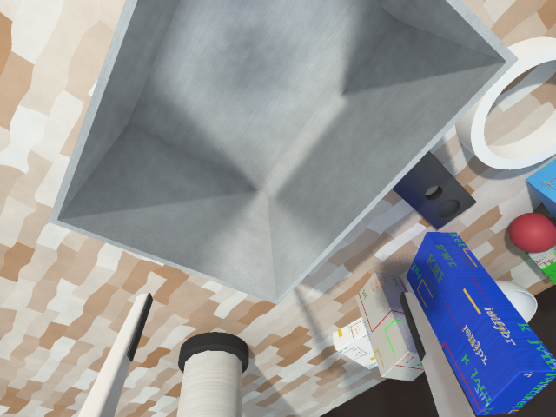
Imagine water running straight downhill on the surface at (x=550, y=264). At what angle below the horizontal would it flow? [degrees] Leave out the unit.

0

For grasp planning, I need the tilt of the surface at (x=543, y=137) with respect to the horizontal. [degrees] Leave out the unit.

90

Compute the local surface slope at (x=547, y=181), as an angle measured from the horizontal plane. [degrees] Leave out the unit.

90

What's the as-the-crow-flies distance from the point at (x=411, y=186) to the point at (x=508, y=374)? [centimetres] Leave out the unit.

16

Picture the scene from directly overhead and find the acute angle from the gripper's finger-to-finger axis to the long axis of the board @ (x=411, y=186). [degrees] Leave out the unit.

42

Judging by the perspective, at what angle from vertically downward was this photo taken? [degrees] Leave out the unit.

37

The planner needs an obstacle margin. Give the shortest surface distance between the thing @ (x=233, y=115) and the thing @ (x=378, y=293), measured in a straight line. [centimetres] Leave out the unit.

16

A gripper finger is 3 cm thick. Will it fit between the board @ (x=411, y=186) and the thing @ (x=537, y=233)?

Yes.

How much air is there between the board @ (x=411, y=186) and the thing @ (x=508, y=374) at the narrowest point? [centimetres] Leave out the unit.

1

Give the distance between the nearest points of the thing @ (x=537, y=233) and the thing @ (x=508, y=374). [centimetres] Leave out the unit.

5

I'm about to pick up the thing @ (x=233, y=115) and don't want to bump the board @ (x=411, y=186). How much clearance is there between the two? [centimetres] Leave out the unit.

8

